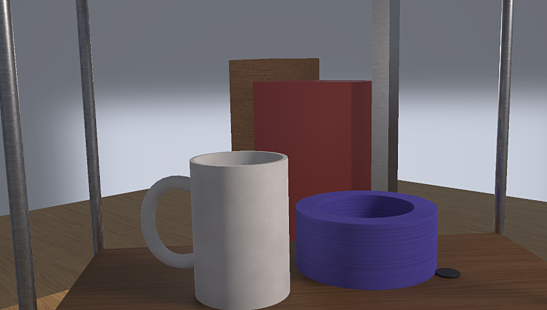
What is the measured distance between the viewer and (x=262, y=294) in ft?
1.24

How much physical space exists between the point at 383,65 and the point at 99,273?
1828 millimetres

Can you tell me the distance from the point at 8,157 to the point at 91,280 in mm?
152

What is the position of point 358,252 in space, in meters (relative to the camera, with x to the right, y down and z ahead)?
(0.060, 0.068, 0.404)

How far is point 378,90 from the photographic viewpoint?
217.0 centimetres

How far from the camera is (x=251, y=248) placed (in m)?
0.37

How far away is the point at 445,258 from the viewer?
0.47 m

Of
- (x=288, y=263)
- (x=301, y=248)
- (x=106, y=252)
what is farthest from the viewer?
(x=106, y=252)

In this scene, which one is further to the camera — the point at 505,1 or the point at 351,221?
the point at 505,1

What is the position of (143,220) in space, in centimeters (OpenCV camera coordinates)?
(-9.1, 4.6, 39.9)

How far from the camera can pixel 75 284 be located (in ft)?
1.41

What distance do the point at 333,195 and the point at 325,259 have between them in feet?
0.28

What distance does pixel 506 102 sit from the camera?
51.5cm

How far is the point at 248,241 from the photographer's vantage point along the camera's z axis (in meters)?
0.37

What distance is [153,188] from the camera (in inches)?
15.59

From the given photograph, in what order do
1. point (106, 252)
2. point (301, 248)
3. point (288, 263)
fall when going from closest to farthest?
point (288, 263)
point (301, 248)
point (106, 252)

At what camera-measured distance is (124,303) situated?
1.290ft

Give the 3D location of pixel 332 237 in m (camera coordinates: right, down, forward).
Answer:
(0.042, 0.059, 0.411)

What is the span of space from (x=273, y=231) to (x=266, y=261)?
0.067 ft

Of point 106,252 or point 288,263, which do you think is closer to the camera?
point 288,263

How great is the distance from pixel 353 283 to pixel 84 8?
1.018 ft

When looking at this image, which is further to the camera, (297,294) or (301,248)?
(301,248)

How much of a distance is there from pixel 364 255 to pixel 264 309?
0.08m
